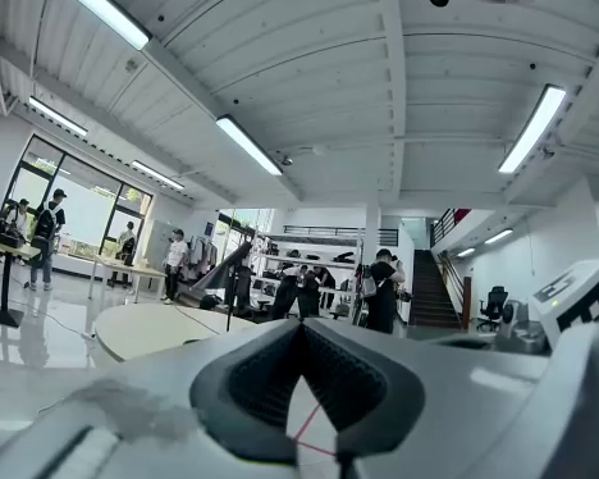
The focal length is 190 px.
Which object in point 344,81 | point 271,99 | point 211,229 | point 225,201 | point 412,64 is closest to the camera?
point 412,64

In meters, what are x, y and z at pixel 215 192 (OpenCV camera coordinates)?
(-1.621, -0.886, 3.457)

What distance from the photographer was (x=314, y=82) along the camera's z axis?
124.6cm

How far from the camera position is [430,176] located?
2222mm

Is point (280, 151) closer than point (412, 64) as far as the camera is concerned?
No

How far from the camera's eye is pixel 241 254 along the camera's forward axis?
2.496ft

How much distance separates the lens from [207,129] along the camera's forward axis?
191.8 cm

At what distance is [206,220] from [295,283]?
3.460m

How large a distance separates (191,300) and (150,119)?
10.647 feet

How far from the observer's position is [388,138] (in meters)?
1.558

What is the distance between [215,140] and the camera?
210.4 centimetres

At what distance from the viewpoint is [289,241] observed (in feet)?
10.108

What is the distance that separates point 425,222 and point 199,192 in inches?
266.33

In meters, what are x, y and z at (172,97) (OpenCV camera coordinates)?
(-1.300, -1.417, 1.428)

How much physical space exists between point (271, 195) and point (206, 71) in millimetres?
2474

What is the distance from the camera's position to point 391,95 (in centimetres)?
124.0

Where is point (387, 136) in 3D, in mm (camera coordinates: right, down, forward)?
(867, -989, 1635)

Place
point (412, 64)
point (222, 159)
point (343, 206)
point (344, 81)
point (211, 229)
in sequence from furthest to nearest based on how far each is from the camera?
point (211, 229), point (343, 206), point (222, 159), point (344, 81), point (412, 64)

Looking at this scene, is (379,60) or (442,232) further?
(442,232)

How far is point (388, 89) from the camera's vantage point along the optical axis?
1.189m

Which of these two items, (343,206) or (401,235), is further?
(401,235)

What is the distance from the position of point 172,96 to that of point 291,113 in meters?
1.255

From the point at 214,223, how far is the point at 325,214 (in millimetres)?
2897
